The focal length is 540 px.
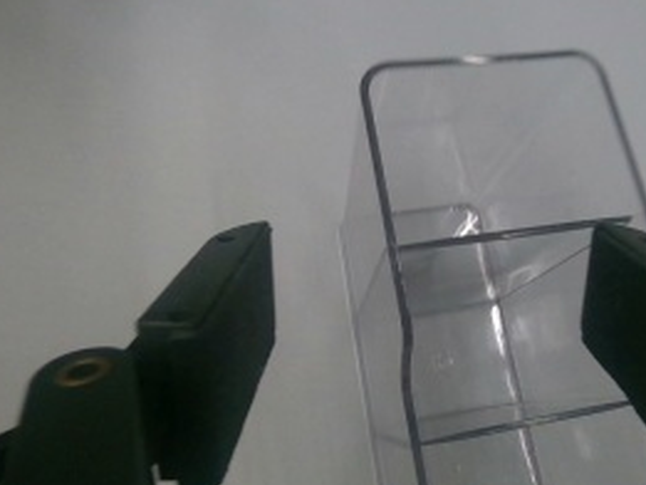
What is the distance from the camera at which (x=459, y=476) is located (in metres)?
0.195

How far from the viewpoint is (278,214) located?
0.724 ft

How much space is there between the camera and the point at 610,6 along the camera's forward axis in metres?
0.264

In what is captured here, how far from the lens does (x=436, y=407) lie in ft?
0.661

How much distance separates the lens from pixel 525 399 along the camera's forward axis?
0.668ft

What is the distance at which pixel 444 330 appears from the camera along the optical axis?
0.689ft

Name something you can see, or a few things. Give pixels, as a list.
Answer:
- box (392, 300)

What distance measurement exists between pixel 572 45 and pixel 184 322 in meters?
0.259

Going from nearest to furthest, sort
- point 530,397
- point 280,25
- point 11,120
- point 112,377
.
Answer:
point 112,377 < point 530,397 < point 11,120 < point 280,25

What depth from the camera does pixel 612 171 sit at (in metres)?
0.235

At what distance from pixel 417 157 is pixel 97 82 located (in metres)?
0.139

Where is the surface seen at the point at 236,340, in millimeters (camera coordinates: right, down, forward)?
(-12, 13, 75)

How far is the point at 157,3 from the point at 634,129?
0.756 ft

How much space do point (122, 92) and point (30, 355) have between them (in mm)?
110

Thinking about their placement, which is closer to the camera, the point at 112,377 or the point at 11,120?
the point at 112,377

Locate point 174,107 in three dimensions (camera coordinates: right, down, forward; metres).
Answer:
(-0.062, -0.057, 0.232)

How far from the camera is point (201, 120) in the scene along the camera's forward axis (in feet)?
0.758

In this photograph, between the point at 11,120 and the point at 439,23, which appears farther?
the point at 439,23
